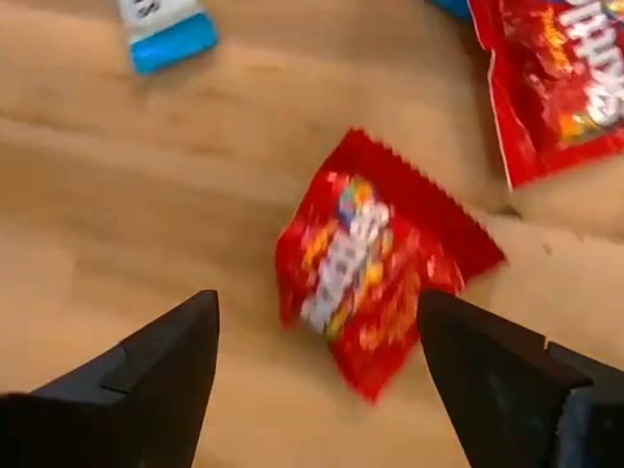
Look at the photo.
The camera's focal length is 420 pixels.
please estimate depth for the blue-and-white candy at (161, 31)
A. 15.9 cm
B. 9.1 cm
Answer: A
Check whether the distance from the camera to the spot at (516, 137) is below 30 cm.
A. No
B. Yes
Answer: B
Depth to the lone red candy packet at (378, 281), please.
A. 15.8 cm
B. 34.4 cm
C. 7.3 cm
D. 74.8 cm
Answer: A
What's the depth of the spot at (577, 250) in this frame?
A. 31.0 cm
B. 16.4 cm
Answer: B
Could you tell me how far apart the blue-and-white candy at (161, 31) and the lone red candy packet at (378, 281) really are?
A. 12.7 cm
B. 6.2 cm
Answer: A
